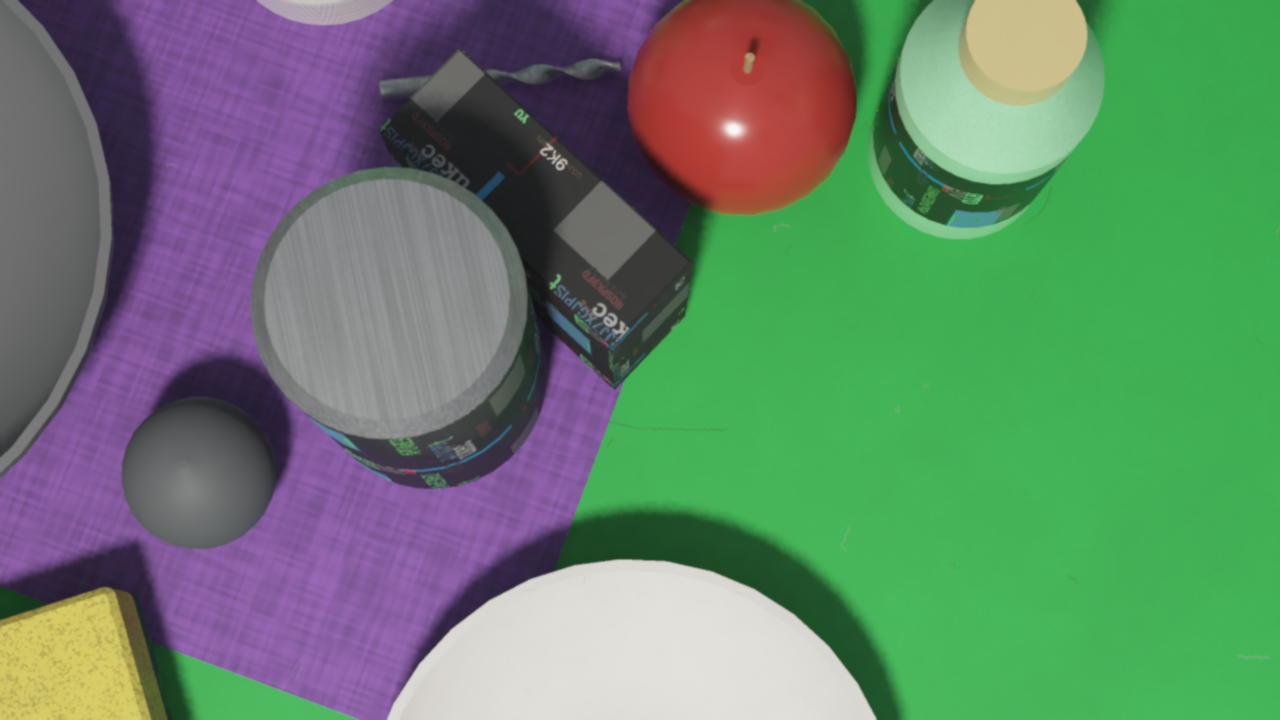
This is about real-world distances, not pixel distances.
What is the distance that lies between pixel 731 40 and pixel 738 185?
4.0 cm

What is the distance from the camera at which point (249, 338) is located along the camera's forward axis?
0.61m

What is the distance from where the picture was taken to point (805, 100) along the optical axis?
0.57 meters

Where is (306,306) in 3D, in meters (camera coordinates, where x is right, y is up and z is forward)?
(-0.079, 0.013, 0.491)

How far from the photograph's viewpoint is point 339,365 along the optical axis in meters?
0.49

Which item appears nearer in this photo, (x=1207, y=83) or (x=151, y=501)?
(x=151, y=501)

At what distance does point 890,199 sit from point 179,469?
22.0 centimetres

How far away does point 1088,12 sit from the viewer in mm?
633

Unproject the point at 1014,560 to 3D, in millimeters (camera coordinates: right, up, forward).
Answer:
(109, -58, 605)

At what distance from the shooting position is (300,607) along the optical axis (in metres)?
0.60

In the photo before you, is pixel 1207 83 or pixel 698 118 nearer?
pixel 698 118

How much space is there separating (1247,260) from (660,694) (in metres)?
0.22

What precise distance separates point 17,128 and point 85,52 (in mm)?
35

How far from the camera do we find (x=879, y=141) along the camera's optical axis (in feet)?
1.96

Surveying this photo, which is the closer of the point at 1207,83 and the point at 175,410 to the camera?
the point at 175,410

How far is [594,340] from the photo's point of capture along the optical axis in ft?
1.82

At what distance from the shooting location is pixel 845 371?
24.19 inches
